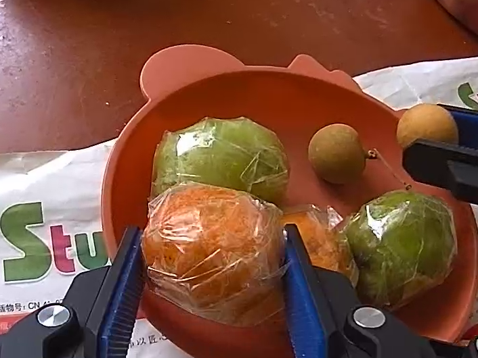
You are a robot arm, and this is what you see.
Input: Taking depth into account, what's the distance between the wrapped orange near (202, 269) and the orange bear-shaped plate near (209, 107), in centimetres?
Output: 9.3
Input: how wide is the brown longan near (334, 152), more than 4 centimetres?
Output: No.
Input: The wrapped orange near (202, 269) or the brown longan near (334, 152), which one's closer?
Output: wrapped orange
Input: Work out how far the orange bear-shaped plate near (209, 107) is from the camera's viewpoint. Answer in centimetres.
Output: 17.8
